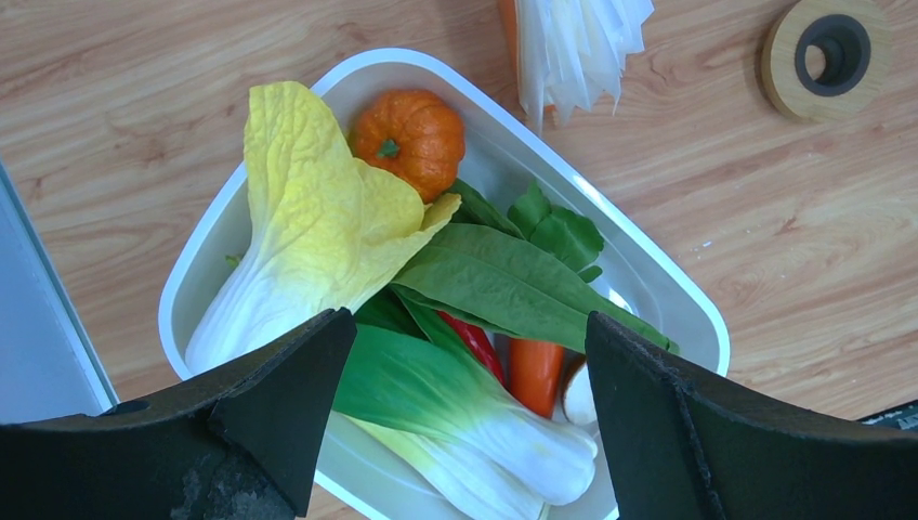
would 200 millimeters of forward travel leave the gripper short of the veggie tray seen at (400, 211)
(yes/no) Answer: No.
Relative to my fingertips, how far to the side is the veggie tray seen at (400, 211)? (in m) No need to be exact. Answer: Left 0.04 meters.
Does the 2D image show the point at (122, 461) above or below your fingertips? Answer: Below.
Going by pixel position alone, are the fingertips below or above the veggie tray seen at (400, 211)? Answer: Below.
